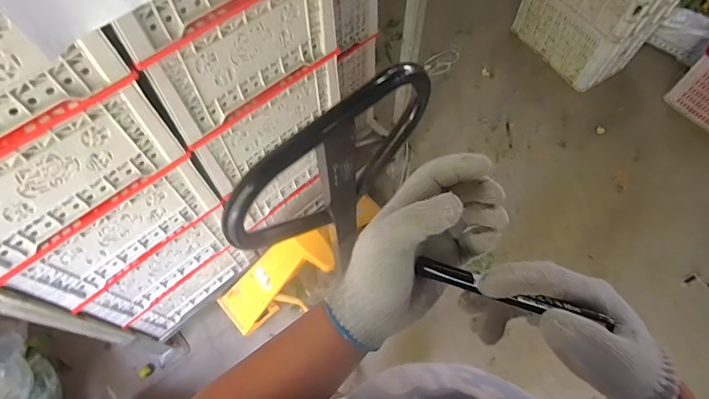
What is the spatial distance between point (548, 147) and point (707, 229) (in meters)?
0.71

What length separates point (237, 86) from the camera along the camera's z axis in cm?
87.6

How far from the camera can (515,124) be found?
1938 millimetres

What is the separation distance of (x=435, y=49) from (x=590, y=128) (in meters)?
0.83

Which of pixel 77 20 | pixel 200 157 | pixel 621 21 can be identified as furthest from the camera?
pixel 621 21

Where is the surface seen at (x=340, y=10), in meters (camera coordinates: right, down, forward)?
(-0.038, -0.527, 1.180)

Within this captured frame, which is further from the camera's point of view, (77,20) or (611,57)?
(611,57)

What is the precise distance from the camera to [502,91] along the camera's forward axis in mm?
2033

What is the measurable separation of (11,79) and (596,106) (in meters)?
2.17

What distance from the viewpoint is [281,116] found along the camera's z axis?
1.05 m

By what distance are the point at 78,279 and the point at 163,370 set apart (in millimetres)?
672

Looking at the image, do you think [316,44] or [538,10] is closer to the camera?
[316,44]

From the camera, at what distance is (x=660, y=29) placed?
2.12 meters

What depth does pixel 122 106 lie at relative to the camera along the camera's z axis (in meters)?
0.71

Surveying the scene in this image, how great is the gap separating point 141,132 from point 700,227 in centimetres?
211.4

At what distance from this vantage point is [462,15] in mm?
2263

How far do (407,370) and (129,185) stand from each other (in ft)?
2.23

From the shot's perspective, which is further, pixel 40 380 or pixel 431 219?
pixel 40 380

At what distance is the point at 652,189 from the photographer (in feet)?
6.10

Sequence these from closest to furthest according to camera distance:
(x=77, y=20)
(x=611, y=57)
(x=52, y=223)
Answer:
(x=77, y=20), (x=52, y=223), (x=611, y=57)

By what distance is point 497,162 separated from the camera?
1867 millimetres

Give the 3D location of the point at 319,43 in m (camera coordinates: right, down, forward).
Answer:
(-0.080, -0.356, 0.963)

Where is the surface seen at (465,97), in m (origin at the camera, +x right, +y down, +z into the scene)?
(0.529, -0.485, 2.024)
